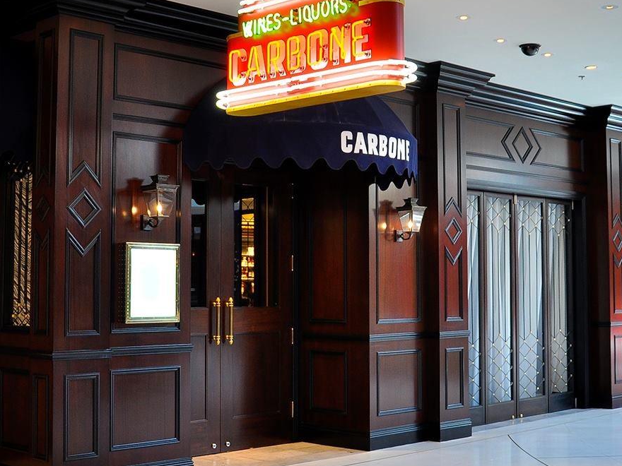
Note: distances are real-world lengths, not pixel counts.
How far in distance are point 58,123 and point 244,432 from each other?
3.27m

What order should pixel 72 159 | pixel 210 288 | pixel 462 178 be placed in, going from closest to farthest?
pixel 72 159 < pixel 210 288 < pixel 462 178

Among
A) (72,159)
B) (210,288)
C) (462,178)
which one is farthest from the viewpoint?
(462,178)

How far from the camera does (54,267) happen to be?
6207 mm

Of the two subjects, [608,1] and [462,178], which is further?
[462,178]

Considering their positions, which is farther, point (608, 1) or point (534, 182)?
point (534, 182)

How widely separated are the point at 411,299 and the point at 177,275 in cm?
268

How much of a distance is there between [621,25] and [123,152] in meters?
4.25

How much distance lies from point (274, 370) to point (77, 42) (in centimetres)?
351

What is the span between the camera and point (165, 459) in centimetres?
678

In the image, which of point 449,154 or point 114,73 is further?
point 449,154

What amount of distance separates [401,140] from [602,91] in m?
3.49

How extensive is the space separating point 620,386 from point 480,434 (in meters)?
2.88

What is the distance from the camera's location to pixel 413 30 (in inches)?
298

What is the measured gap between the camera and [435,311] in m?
8.69

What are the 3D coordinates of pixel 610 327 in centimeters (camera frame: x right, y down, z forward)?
(365, 115, 1091)

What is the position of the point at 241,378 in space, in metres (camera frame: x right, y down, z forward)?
(-0.62, 1.29, 8.00)

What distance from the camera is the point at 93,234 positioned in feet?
21.1

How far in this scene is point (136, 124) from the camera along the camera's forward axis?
675 cm

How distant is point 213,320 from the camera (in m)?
7.76

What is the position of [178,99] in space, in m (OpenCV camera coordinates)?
(-1.03, -1.04, 7.03)

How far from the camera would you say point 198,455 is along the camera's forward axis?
25.1 feet

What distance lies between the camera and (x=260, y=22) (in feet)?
17.1
